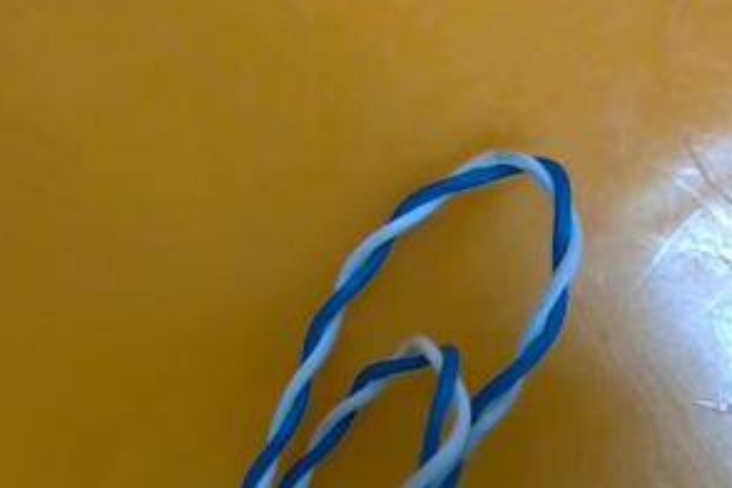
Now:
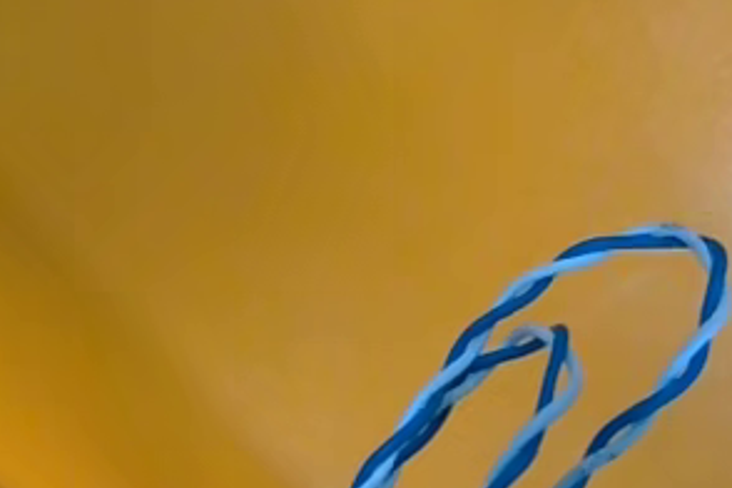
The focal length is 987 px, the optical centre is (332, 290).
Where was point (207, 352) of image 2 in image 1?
out of view
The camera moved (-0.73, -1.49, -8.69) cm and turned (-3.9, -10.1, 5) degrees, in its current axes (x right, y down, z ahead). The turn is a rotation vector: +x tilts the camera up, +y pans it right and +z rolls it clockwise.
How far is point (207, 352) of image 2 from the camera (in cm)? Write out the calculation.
Same point in image 1: out of view, so can't triangulate
Depth by eye: about 17.5 cm
